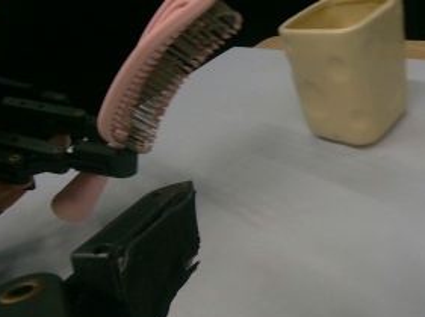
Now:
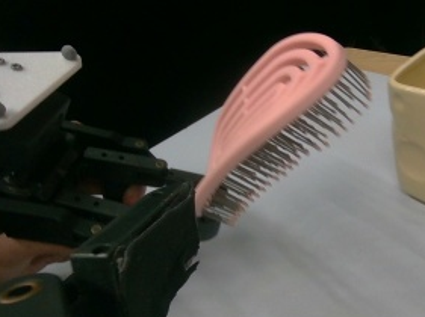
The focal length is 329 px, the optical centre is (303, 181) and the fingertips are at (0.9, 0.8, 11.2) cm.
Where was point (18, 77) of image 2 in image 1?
out of view
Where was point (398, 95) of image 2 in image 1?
[286, 39]
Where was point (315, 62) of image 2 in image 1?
out of view
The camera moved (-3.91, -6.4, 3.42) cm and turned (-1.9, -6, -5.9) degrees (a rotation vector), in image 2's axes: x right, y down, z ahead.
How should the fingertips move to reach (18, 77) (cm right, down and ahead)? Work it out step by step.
Same point in image 1: out of view, so can't triangulate
Depth by eye: about 15.4 cm
Right of the camera: about -13.5 cm
Down from the camera: about -4.9 cm
Offset = (right, down, depth) - fingertips = (-13.5, -4.9, 15.4) - (0.9, 0.8, 11.2) = (-14.4, -5.7, 4.2) cm
Between the fingers? no
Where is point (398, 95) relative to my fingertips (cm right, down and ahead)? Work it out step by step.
Same point in image 1: (286, 39)
Lens distortion: small
With the camera's turn undone = (286, 39) rotated by (1.9, 6, 5.9) degrees = (336, 26)
Parallax in y = 26 - 95 = -69 px
Pixels from centre = 26 - 181 = -155 px
Depth = (focal length * move down - pixels from centre * move ahead) / parallax = (329 * (-6.4) - (-155) * 3.42) / (-69) = (-2105.6 - (-530.1)) / (-69) = -1575.5 / (-69) = 22.8 cm
Right of the camera = (x - centre x) * depth / focal length = (398 - 303) * 22.8 / 329 = 6.6 cm
Down from the camera = (y - centre y) * depth / focal length = (95 - 181) * 22.8 / 329 = -6.0 cm
Offset = (right, down, depth) - fingertips = (6.6, -6.0, 22.8) - (0.9, 0.8, 11.2) = (5.7, -6.8, 11.6) cm
Between the fingers? no
